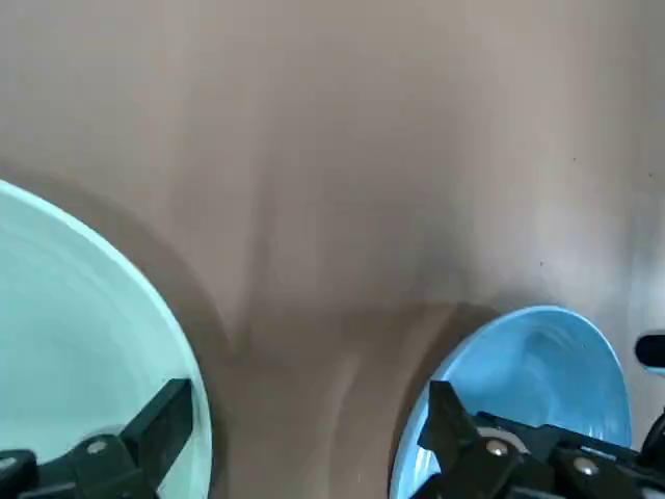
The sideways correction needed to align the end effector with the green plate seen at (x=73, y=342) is 82 mm to the left.
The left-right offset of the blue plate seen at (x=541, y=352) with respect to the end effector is 133 mm to the right.
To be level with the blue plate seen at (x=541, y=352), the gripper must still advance 88 mm.
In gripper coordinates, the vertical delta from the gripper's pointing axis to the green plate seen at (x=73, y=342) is 23 mm up.
